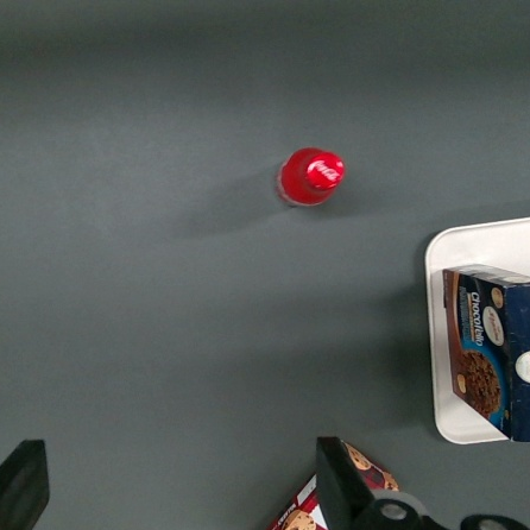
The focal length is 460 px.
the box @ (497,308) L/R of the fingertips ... right
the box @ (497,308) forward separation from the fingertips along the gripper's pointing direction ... 9.2 in
